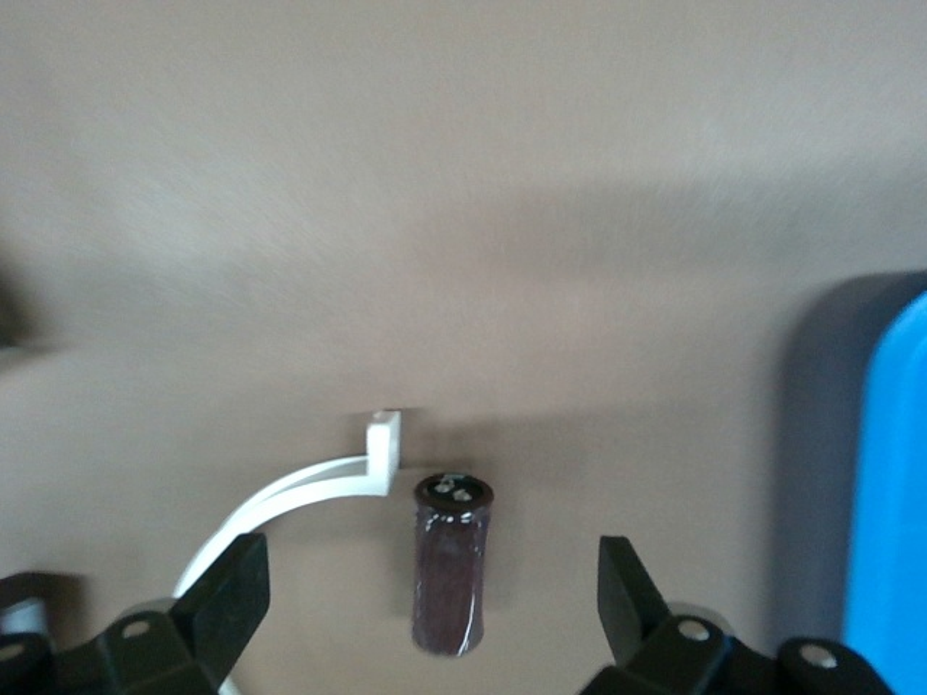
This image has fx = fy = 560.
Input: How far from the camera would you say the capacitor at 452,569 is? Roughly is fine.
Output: About 0.20 metres.
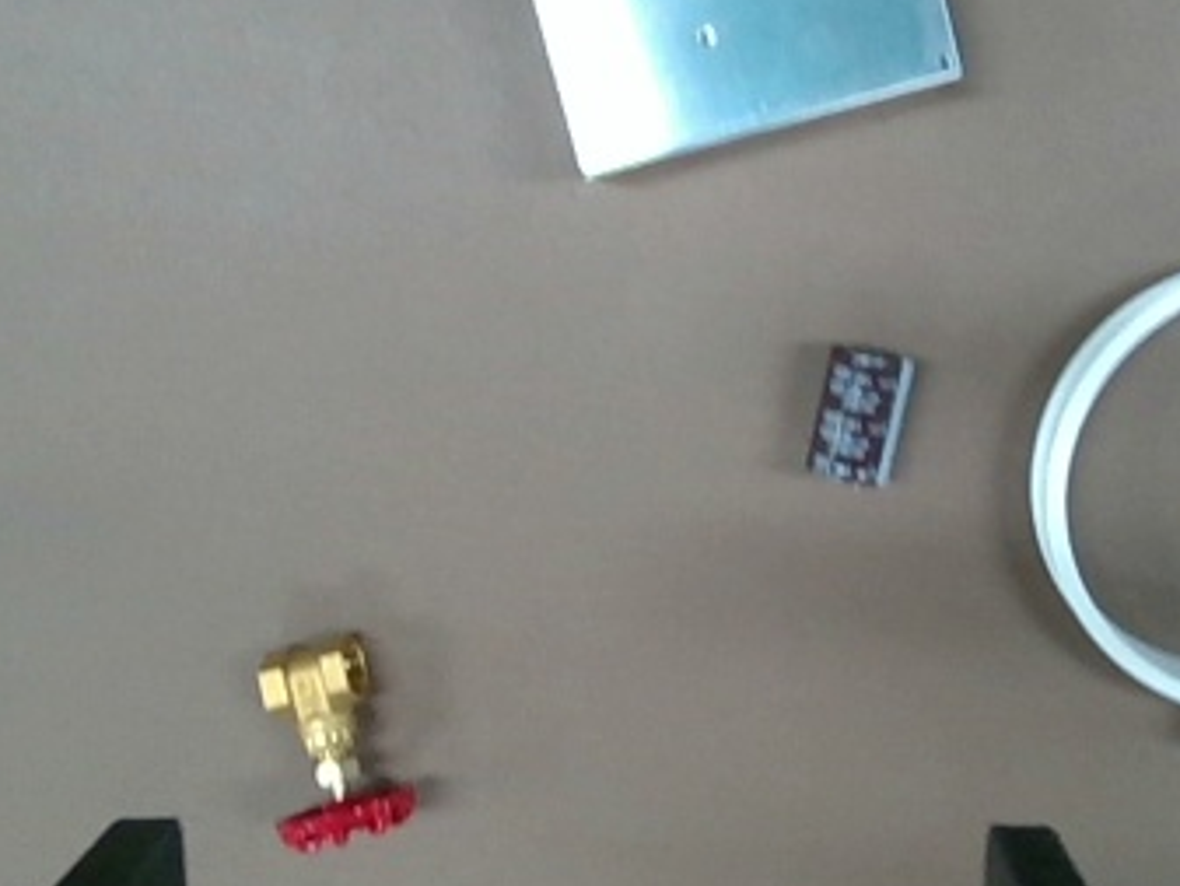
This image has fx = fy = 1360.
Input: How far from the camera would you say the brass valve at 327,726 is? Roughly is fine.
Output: About 0.50 metres.
